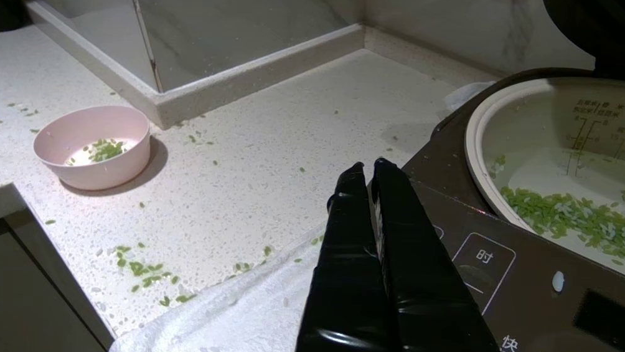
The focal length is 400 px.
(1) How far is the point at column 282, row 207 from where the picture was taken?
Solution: 44.2 centimeters
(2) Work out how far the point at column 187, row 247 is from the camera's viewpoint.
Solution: 40.4 centimeters
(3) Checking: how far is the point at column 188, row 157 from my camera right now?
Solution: 51.2 centimeters
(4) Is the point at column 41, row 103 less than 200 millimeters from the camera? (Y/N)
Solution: N
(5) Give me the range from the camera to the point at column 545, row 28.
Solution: 53.2 centimeters
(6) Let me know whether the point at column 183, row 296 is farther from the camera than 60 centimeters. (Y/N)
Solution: N
